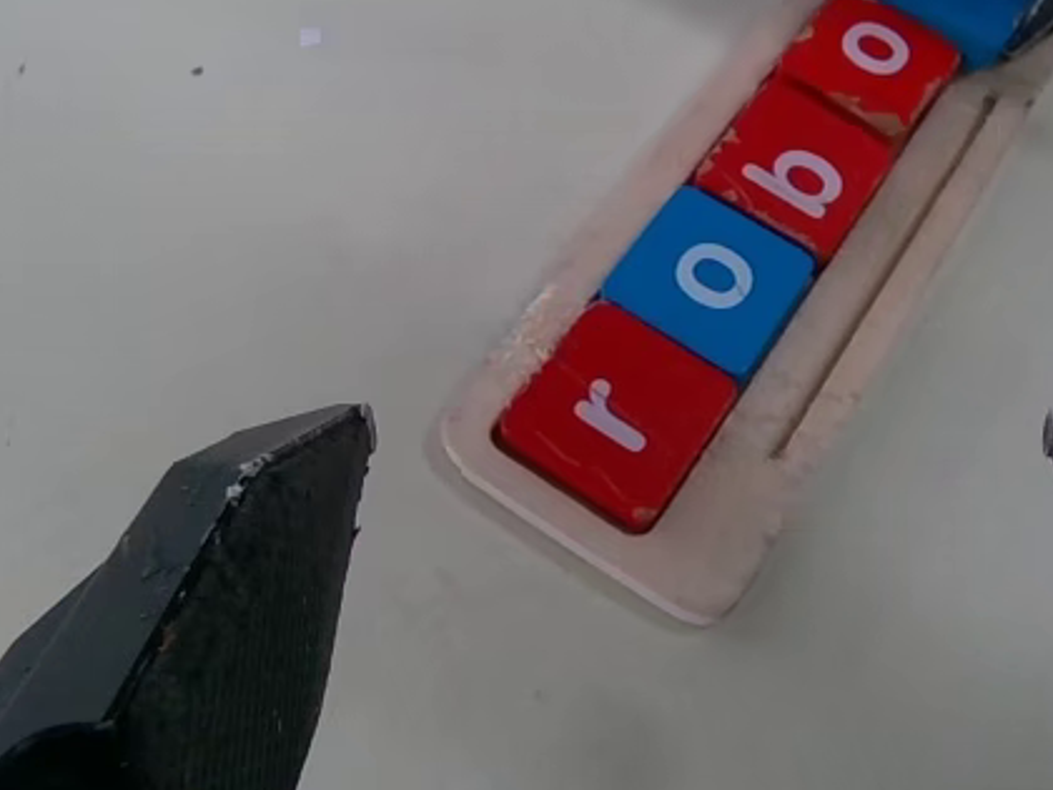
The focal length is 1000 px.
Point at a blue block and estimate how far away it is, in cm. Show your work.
Pixel: (713, 279)
Opposite edges: (642, 236), (783, 323)
Apparent span = √((783 - 642)² + (323 - 236)²) = 166 px
Physical span ≈ 3.1 cm
Depth = focal length · physical span / apparent span = 1000 · 3.1 / 166 = 18.7 cm
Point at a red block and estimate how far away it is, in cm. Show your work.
Pixel: (618, 415)
Opposite edges: (566, 487), (665, 339)
Apparent span = √((665 - 566)² + (487 - 339)²) = 178 px
Physical span ≈ 3.2 cm
Depth = focal length · physical span / apparent span = 1000 · 3.2 / 178 = 18.0 cm
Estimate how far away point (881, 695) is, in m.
0.16
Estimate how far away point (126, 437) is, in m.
0.17
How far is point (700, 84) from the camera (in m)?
0.22
